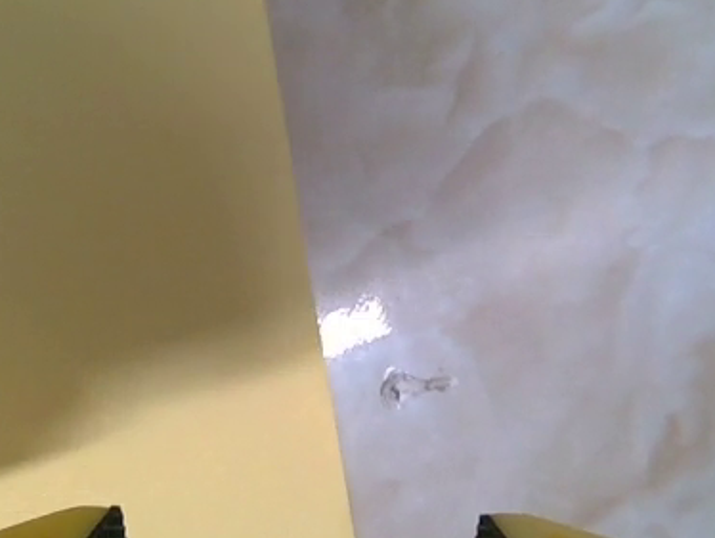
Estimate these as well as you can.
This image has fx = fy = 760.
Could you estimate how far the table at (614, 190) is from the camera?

14.5 cm

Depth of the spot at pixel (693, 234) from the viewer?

15.9 cm

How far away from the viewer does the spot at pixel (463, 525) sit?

15.4 cm

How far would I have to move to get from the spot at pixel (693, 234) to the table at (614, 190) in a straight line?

2.5 cm

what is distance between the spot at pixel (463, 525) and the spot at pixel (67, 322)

9.1 cm

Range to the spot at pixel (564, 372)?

15.4 cm

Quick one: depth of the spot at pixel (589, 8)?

13.0 cm

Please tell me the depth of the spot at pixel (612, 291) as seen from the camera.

15.3 cm

